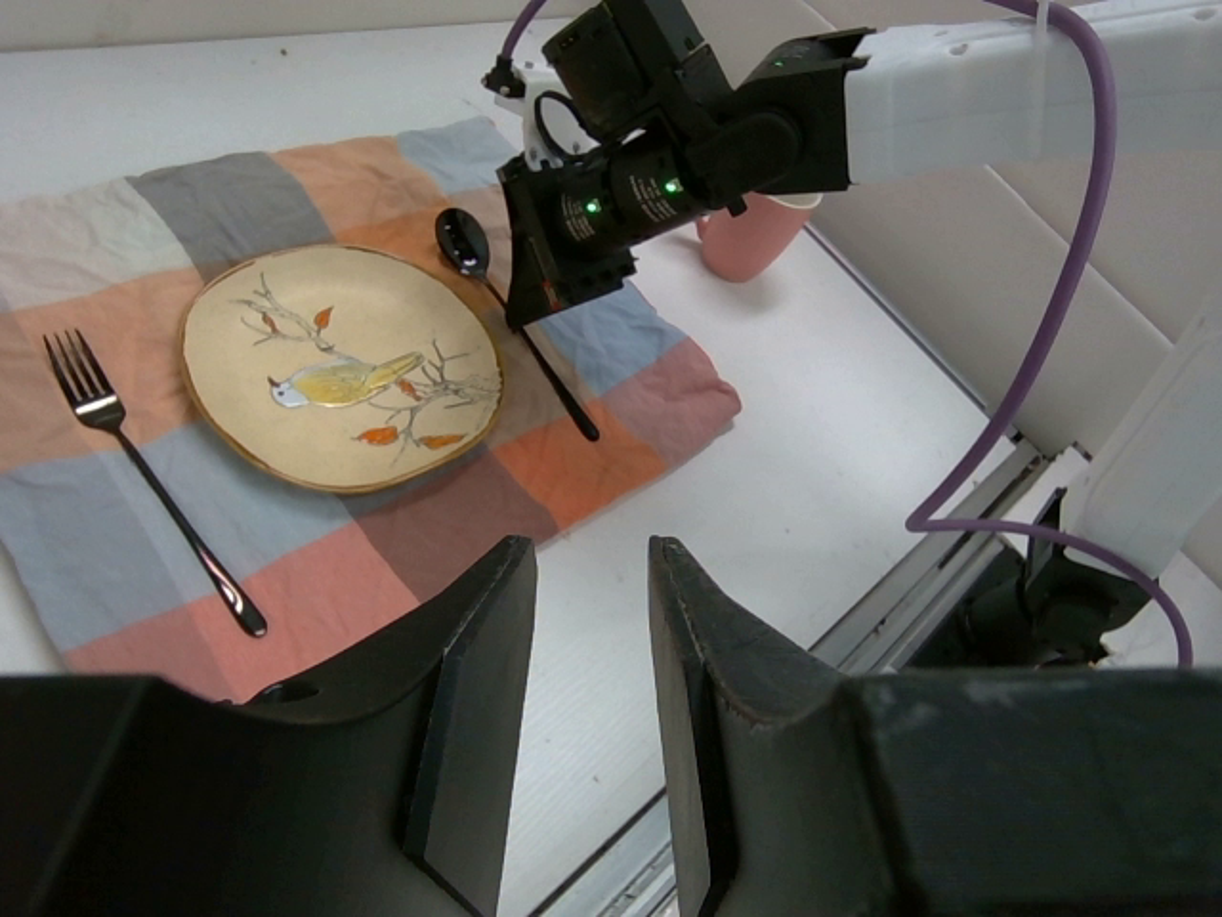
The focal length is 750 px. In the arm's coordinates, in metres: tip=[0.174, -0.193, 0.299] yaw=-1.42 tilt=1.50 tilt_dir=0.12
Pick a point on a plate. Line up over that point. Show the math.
Plate: at (337, 363)
Spot straight below the gripper: (412, 812)
Error right in the picture ~ -0.090 m
Error up in the picture ~ 0.267 m
Picture right, in the arm's axes = (cos(yaw), sin(yaw)) = (cos(-1.42), sin(-1.42)) = (0.150, -0.989)
Picture up, in the arm's axes = (-sin(yaw), cos(yaw)) = (0.989, 0.150)
Move = error right * picture right + error up * picture up = -0.090 * (0.150, -0.989) + 0.267 * (0.989, 0.150) = (0.251, 0.129) m
Goal = tip + move = (0.174, -0.193) + (0.251, 0.129) = (0.425, -0.064) m
Distance to move = sqrt(0.251**2 + 0.129**2) = 0.282 m
Lined up already (within 0.02 m)? 0.282 >= 0.02, so no
